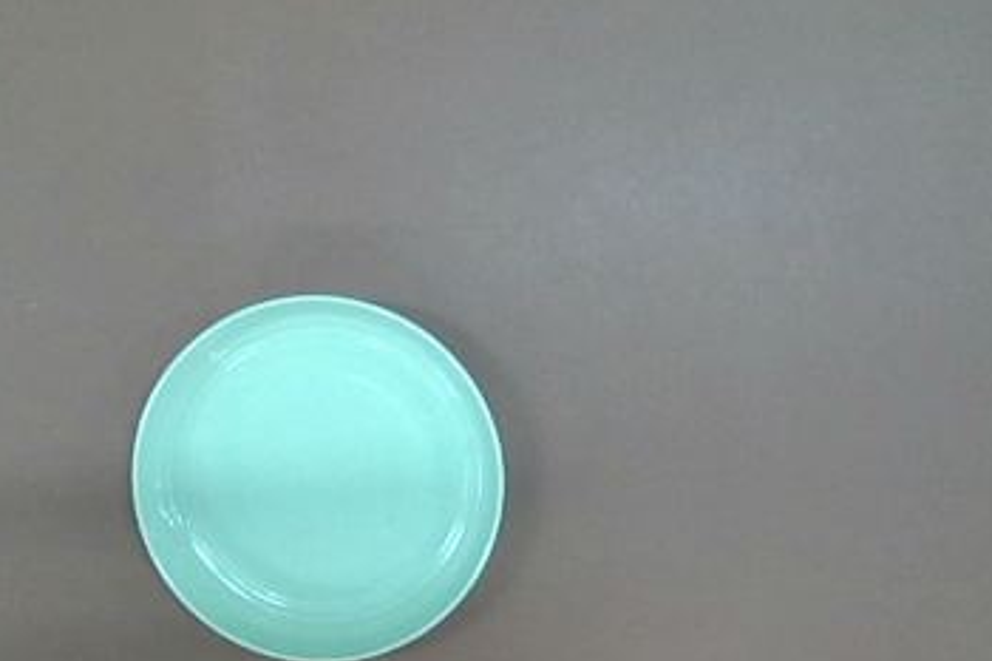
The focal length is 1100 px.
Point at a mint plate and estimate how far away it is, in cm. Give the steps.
Location: (316, 478)
Edges: (131, 480), (505, 480)
Size in the image = 505 - 131 = 374 px
Actual size ≈ 20.0 cm
Depth = focal length · actual size / size in the image = 1100 · 20.0 / 374 = 58.8 cm
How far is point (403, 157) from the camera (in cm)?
58.2
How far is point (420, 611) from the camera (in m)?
0.605
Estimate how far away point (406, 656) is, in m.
0.625
